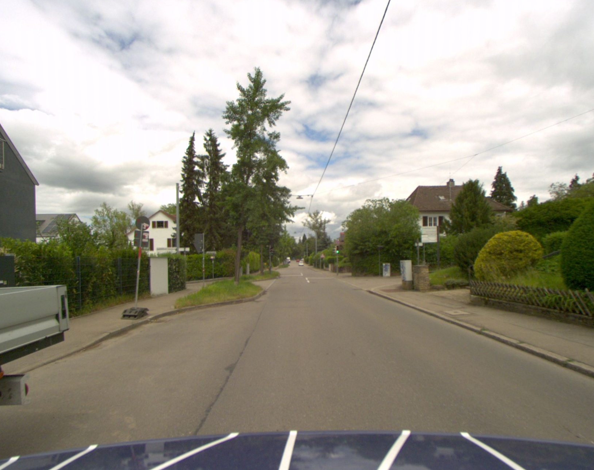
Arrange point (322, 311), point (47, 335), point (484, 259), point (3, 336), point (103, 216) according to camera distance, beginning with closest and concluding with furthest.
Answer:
1. point (3, 336)
2. point (47, 335)
3. point (322, 311)
4. point (484, 259)
5. point (103, 216)

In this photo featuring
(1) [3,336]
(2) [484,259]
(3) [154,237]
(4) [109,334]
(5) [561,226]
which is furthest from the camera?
(3) [154,237]

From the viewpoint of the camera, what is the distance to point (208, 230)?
110ft

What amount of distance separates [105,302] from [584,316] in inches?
492

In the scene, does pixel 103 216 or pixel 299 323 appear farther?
pixel 103 216

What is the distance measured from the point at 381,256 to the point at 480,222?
8936 millimetres

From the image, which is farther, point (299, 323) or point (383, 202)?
point (383, 202)

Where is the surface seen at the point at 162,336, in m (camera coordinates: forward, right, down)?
(7.80, -3.23, 2.45)

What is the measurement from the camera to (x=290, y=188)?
50.7 feet

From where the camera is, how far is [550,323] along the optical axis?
294 inches

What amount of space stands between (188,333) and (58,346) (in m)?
5.52

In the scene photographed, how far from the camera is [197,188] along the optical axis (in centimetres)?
3368

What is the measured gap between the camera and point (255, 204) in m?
15.8

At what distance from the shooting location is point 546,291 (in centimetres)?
801

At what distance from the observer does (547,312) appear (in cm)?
774

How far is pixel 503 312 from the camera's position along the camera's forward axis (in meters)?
9.18

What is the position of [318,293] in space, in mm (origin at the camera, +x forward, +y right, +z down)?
(16785, 1087, 2993)

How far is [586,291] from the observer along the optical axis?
7.55 m

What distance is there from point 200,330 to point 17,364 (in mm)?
6218

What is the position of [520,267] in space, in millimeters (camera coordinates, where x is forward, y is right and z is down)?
(11249, 7519, 1105)

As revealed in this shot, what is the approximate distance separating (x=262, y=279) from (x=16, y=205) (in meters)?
18.7

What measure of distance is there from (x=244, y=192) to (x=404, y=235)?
55.4 ft

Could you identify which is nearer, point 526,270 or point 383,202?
point 526,270
